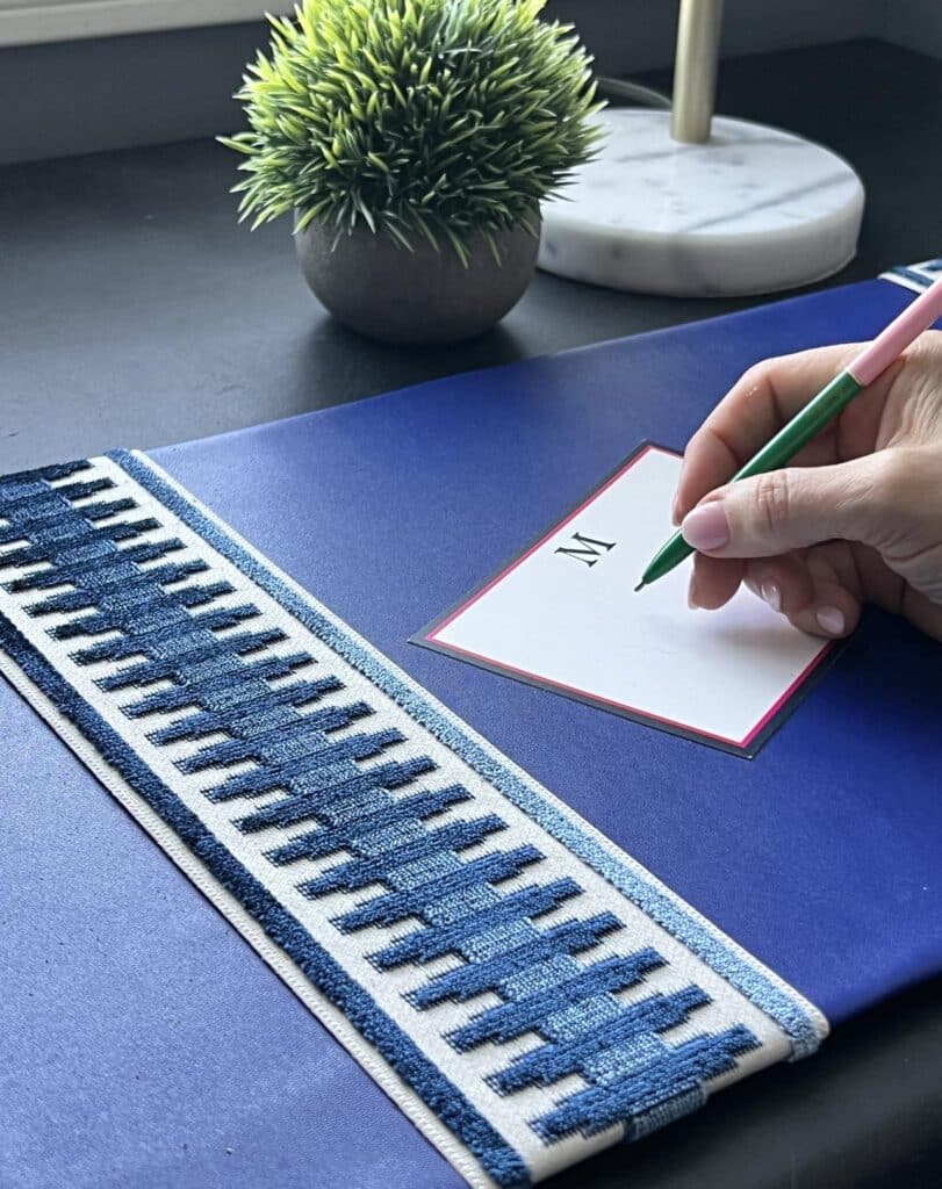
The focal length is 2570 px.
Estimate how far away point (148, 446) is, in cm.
101.2
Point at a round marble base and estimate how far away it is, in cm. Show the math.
Position in the image: (703, 210)
Opposite edges: (544, 215), (862, 206)
Size in pixels = √((862 - 544)² + (215 - 206)²) = 318 px
Physical size ≈ 14.6 cm
Distance = focal length × physical size / size in pixels = 2570 × 14.6 / 318 = 118.0 cm
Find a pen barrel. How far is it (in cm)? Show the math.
Position in the image: (803, 427)
Opposite edges: (733, 482), (855, 380)
Size in pixels = √((855 - 733)² + (482 - 380)²) = 159 px
Physical size ≈ 5.7 cm
Distance = focal length × physical size / size in pixels = 2570 × 5.7 / 159 = 92.1 cm
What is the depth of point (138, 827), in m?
0.799
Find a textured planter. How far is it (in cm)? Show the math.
Position in the image: (416, 282)
Opposite edges: (304, 278), (526, 287)
Size in pixels = √((526 - 304)² + (287 - 278)²) = 222 px
Physical size ≈ 9.3 cm
Distance = focal length × physical size / size in pixels = 2570 × 9.3 / 222 = 107.7 cm
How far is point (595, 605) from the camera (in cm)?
90.4
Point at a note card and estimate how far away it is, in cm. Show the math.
Position in the image: (631, 631)
Opposite edges: (498, 574), (805, 687)
Size in pixels = √((805 - 498)² + (687 - 574)²) = 327 px
Physical size ≈ 11.3 cm
Distance = focal length × physical size / size in pixels = 2570 × 11.3 / 327 = 88.8 cm
